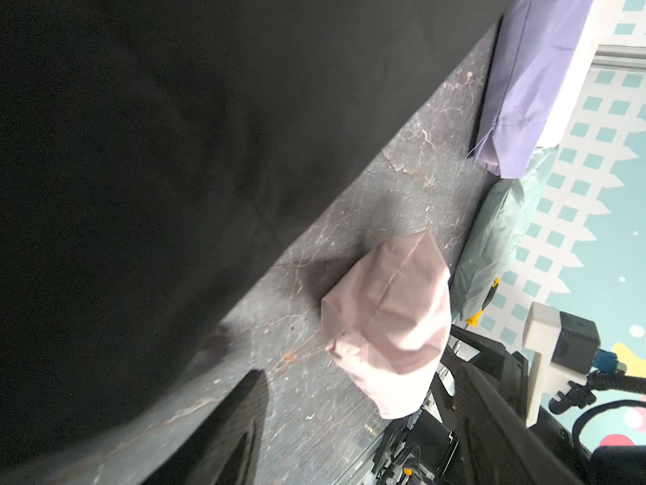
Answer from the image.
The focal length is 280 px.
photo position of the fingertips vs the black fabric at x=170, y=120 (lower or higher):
Lower.
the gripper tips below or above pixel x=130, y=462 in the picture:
Above.
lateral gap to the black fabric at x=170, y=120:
40 mm left.
